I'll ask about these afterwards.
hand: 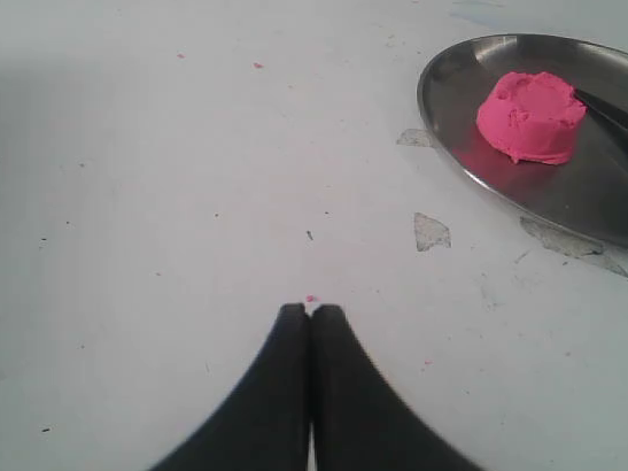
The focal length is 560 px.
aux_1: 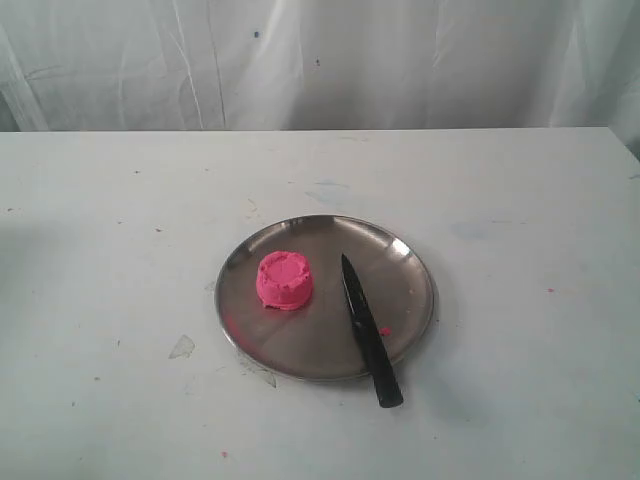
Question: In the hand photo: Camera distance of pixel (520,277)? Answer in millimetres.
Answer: 315

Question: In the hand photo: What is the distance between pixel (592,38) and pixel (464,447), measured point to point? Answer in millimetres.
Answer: 464

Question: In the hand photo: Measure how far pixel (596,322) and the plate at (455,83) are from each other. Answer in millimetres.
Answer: 226

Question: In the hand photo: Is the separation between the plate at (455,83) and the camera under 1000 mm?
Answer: Yes

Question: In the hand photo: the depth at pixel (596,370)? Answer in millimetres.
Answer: 278

